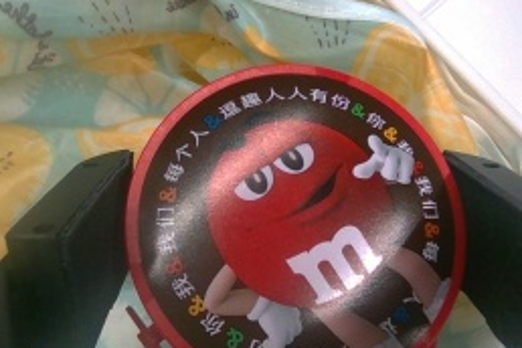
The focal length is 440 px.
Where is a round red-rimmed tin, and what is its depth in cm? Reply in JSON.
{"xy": [298, 241], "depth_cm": 8.6}
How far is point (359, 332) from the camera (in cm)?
8.2
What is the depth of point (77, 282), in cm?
7.4
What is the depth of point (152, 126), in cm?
15.0
